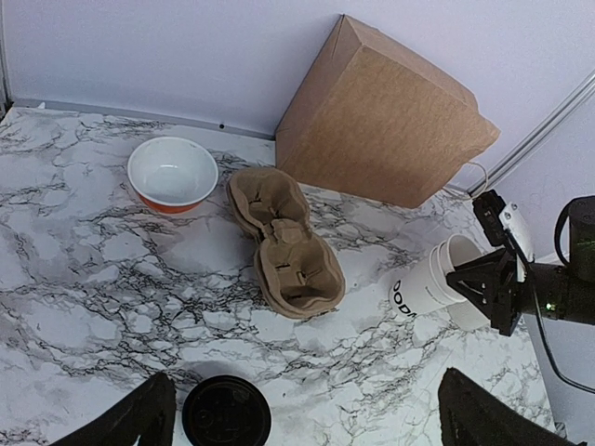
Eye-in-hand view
Measure the straight-line distance from the spot at pixel column 218, row 286 to the spot at pixel column 378, row 426.
[a] 5in [b] 15in [c] 8in [d] 11in
d
Checking: how far is the spot at pixel column 339, row 394 from the spot at pixel column 112, row 155?
[a] 18in [b] 10in [c] 6in
a
how far away is the spot at pixel column 218, row 286 from the camera in this shot
[a] 28in [b] 15in
b
What's the z-distance of the spot at pixel column 228, row 214 from the camera?
[a] 8in [b] 75in [c] 17in [d] 36in
c
Is the distance from the camera to the spot at pixel column 403, row 200 smaller than the distance from the camera to the spot at pixel column 339, row 394?
[a] Yes [b] No
b
which of the spot at pixel column 112, row 155 and the spot at pixel column 108, row 242 does the camera see from farther away
[a] the spot at pixel column 108, row 242 [b] the spot at pixel column 112, row 155
b
distance from camera to the spot at pixel column 378, row 426?
[a] 6in [b] 14in [c] 9in [d] 4in
b
